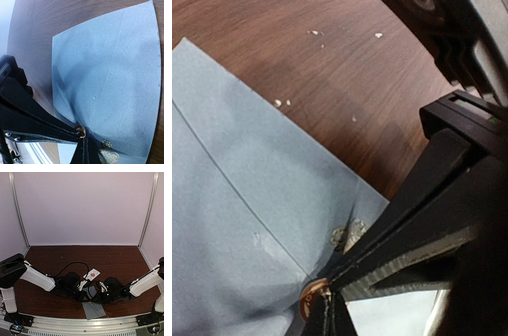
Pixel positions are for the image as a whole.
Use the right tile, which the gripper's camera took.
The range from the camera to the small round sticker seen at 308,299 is 0.09 m.
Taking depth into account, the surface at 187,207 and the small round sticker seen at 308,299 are 0.06 m apart.
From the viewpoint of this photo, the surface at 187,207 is 0.07 m away.
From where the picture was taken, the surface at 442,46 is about 0.06 m away.
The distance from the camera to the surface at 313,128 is 0.11 m.
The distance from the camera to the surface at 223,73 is 0.08 m.
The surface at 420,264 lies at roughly 0.10 m from the camera.
